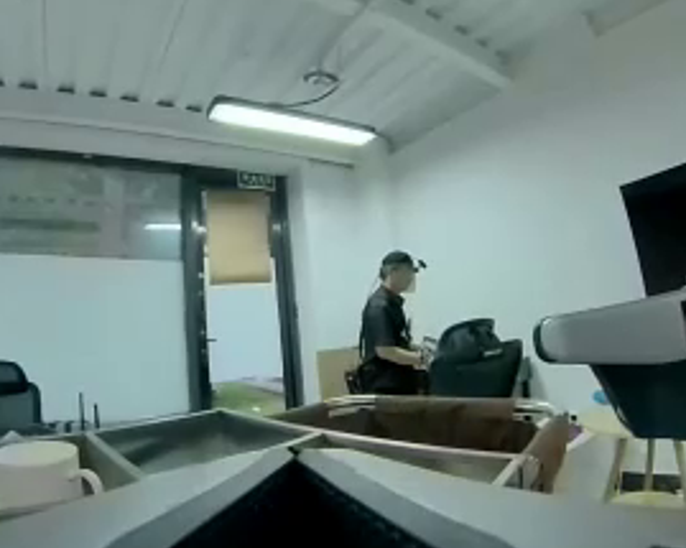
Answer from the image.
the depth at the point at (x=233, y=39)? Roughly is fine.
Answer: It's about 2.1 metres away.
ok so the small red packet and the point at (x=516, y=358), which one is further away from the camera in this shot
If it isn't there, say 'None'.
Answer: None
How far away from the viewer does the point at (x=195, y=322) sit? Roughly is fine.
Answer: The depth is 2.8 metres.
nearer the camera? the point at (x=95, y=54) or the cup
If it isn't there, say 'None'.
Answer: The cup, it seems.
